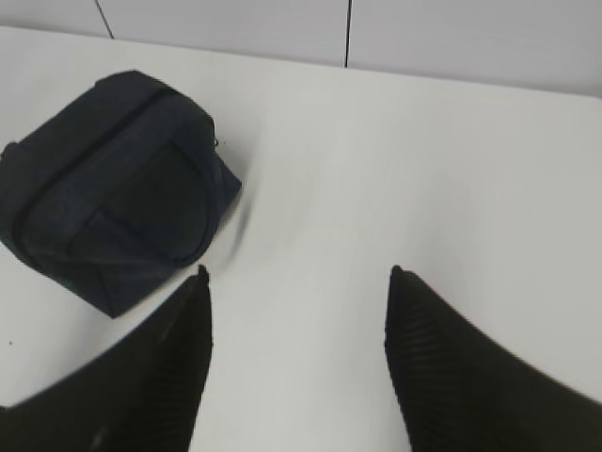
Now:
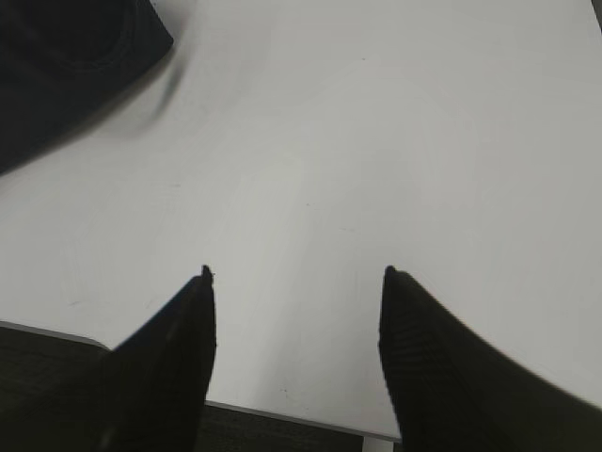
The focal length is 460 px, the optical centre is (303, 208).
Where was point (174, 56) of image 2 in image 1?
[242, 196]
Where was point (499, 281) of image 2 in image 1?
hidden
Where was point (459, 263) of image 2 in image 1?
hidden
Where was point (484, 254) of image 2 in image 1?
hidden
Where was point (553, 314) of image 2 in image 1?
out of view
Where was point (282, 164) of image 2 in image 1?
[329, 302]
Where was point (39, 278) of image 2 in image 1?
hidden
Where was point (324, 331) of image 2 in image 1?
out of view
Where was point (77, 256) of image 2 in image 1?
hidden
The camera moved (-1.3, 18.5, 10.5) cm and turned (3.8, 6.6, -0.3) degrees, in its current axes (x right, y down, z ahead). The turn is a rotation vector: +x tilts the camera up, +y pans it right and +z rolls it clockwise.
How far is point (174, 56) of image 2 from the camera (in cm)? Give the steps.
In image 1: (242, 196)
Lens distortion: small
With the camera's turn undone = (242, 196) rotated by (-3.8, -6.6, 0.3) degrees = (187, 226)
Disparity in y = 226 - 56 = 170 px
Pixels from centre = 226 - 208 = 18 px
Depth = (focal length * move down - pixels from centre * move ahead) / disparity = (460 * 18.5 - 18 * 10.5) / 170 = (8510 - 189) / 170 = 8321 / 170 = 48.9 cm
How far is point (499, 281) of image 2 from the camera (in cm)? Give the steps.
In image 1: hidden, so can't triangulate
Estimated depth ≈ 37.1 cm
